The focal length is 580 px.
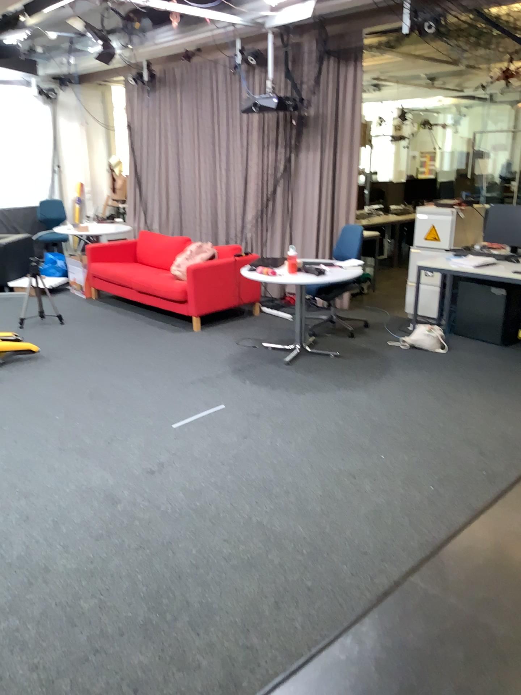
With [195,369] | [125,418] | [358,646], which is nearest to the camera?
[358,646]

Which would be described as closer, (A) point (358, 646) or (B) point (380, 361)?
(A) point (358, 646)

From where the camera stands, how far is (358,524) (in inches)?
103

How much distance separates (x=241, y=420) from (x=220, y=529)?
44.7 inches

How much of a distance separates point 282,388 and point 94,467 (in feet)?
5.04

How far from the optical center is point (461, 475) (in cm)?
302

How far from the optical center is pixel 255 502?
2.79 metres

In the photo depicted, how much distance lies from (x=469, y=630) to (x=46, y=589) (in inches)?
62.1

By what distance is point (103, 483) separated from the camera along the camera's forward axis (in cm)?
296

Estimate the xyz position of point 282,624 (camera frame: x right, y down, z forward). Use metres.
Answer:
(0.08, 1.01, 2.05)

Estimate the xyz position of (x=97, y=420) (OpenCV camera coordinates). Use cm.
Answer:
(-103, 52, 369)

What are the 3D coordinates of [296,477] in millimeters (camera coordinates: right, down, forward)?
(190, 719, 3008)

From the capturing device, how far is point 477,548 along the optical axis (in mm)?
2451

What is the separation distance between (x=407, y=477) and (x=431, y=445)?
43 cm

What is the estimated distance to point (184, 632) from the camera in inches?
79.5

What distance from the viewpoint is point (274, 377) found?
4391 millimetres

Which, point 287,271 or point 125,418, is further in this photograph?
point 287,271

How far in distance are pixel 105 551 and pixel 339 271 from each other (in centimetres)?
296

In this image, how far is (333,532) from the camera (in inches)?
101

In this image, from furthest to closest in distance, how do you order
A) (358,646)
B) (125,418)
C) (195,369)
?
(195,369)
(125,418)
(358,646)

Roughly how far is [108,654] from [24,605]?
43 centimetres

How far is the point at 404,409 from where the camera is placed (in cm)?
383

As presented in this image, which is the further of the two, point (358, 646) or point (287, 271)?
point (287, 271)
